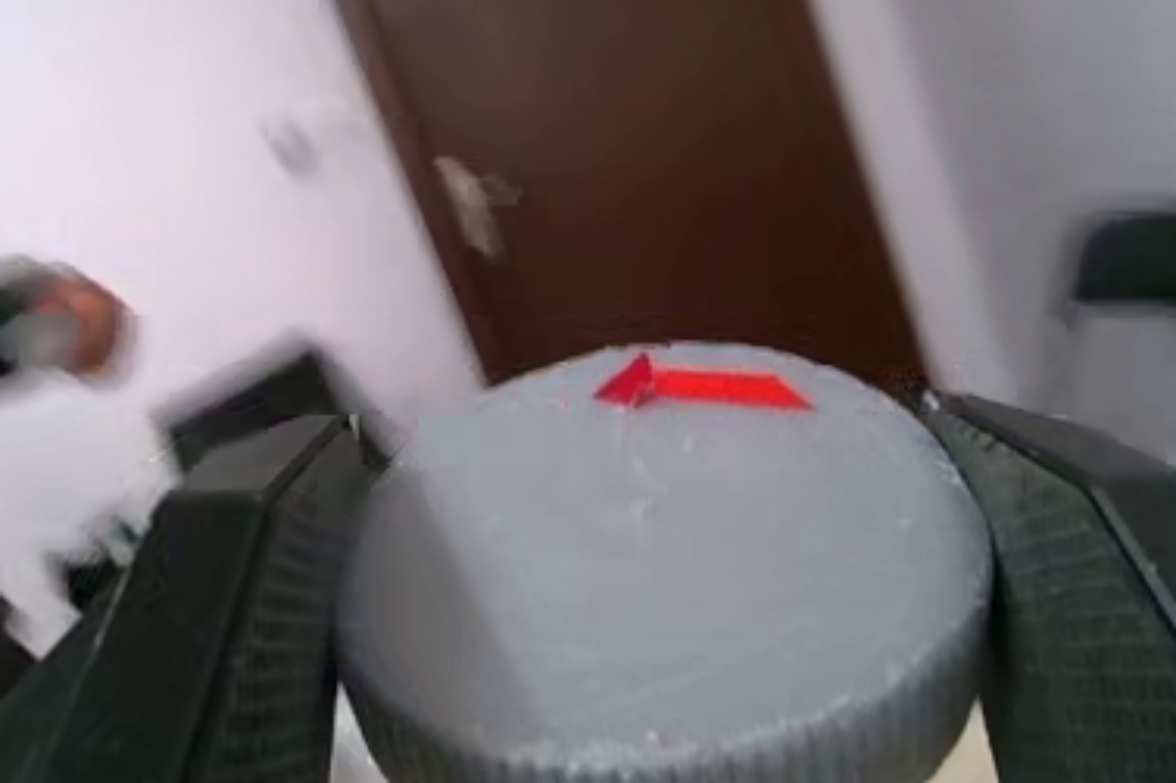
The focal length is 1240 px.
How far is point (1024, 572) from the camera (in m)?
0.085
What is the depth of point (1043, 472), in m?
0.083
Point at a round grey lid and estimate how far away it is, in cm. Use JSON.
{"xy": [665, 581], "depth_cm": 8.7}
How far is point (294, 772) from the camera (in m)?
0.078
